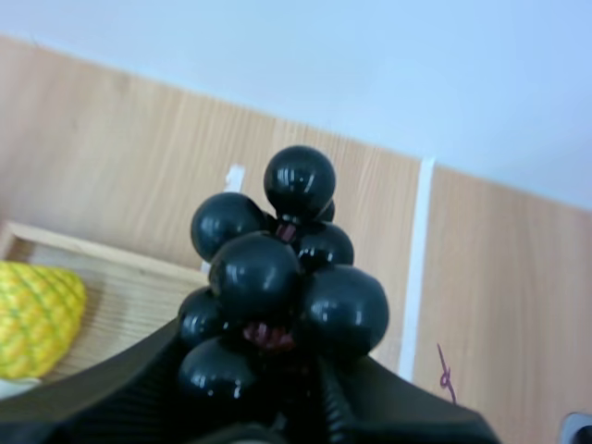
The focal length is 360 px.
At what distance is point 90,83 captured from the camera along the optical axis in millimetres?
292

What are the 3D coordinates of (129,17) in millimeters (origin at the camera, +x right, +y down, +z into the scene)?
(-117, -144, 244)

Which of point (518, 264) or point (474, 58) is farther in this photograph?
point (518, 264)

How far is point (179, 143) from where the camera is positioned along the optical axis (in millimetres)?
293

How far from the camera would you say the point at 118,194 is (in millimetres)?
273

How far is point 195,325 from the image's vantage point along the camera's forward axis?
0.092 m

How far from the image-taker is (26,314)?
185mm

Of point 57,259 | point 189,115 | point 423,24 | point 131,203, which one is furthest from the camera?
point 189,115

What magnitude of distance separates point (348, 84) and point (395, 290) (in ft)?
0.544

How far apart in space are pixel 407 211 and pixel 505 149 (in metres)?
0.094

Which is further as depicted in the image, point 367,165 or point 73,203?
point 367,165

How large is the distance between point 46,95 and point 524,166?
1.324 ft

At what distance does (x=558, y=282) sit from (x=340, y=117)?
0.815 ft

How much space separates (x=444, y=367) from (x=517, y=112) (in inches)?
7.90

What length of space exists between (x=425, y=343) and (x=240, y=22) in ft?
0.888

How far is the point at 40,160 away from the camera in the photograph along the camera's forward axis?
0.880ft

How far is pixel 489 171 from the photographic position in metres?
0.331

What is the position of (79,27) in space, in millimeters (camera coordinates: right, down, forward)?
(-163, -148, 265)

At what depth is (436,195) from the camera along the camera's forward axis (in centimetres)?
32.5

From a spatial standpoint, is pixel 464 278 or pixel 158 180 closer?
pixel 158 180

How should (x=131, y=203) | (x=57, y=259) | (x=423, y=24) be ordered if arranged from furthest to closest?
(x=131, y=203) > (x=57, y=259) > (x=423, y=24)

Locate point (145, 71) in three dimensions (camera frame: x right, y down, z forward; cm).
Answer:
(-12.8, -12.9, 29.8)

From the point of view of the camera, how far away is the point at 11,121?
272 millimetres
